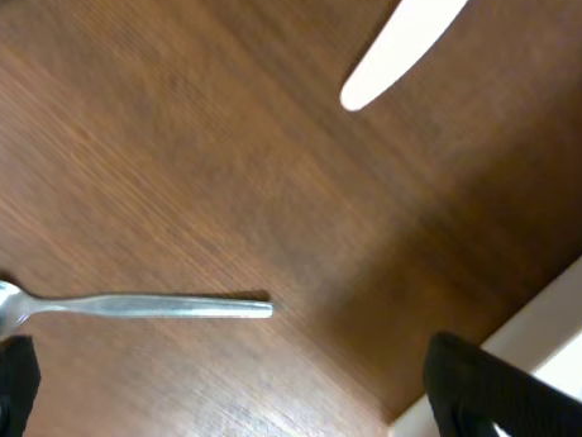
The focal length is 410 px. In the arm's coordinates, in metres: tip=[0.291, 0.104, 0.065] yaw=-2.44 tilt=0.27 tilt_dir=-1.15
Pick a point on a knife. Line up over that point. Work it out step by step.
Knife: pixel (433, 0)
Going straight down, the gripper lands at: (218, 255)
Error right in the image ≈ 0.081 m
Error up in the image ≈ 0.100 m
Image right, in the arm's axes = (cos(yaw), sin(yaw)) = (cos(-2.44), sin(-2.44)) = (-0.764, -0.645)
Image up, in the arm's axes = (-sin(yaw), cos(yaw)) = (0.645, -0.764)
Move = error right * image right + error up * image up = 0.081 * (-0.764, -0.645) + 0.100 * (0.645, -0.764) = (0.003, -0.129) m
Target = tip + move = (0.291, 0.104) + (0.003, -0.129) = (0.294, -0.025) m
Length of the move = sqrt(0.003^2 + (-0.129)^2) = 0.129 m
Lined up already (within 0.02 m)? 0.129 >= 0.02, so no
